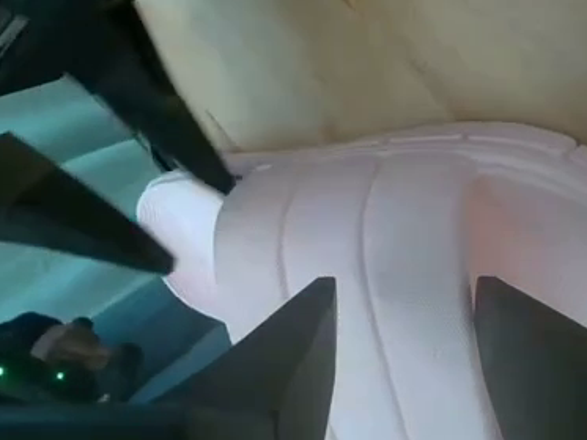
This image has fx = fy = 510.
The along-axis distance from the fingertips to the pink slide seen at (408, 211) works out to 0.024 metres.
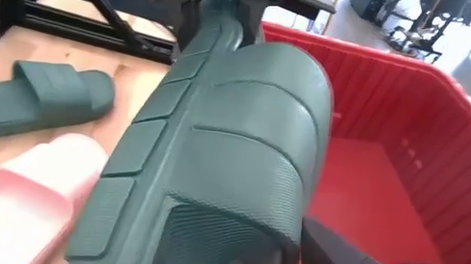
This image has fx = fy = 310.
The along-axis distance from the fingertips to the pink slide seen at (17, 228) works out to 0.203 metres.
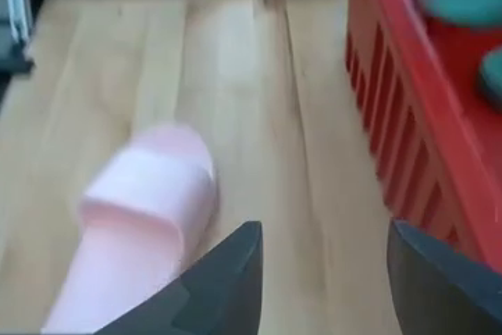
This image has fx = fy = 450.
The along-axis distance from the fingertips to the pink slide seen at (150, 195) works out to 0.233 metres.
